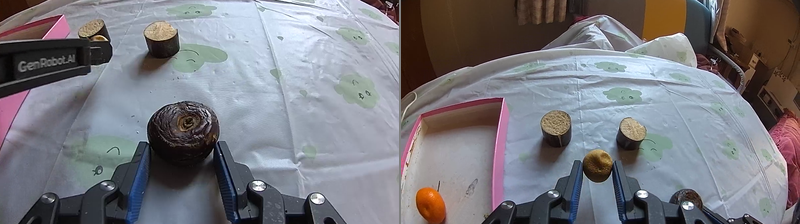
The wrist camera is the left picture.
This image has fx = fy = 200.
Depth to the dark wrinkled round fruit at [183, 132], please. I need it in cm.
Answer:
11.3
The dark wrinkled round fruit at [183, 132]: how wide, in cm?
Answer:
4.3
